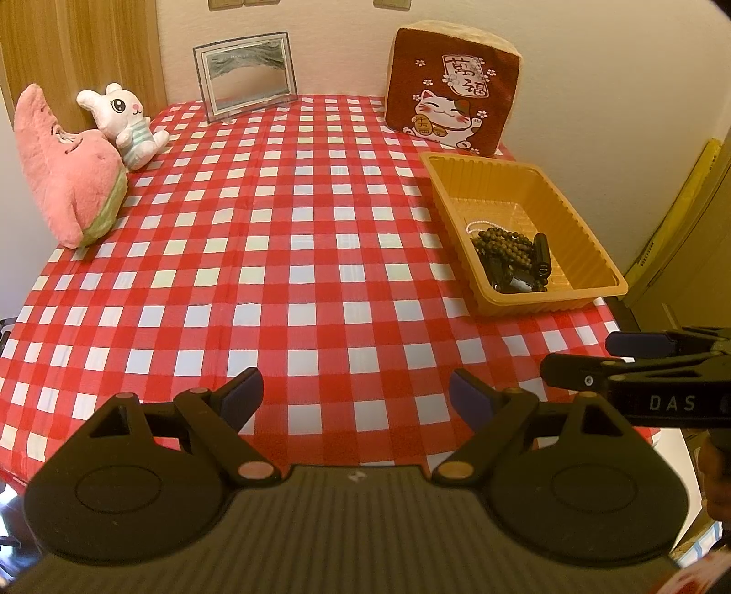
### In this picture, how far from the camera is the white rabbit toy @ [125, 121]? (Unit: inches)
15.9 inches

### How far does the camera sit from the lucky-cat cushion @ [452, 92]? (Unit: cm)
51.8 centimeters

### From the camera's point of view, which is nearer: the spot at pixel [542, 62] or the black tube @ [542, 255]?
The black tube @ [542, 255]

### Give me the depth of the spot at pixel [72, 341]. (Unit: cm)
27.1 centimeters

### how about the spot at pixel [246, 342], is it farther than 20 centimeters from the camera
Yes

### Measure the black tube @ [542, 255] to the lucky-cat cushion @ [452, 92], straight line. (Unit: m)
0.358 meters

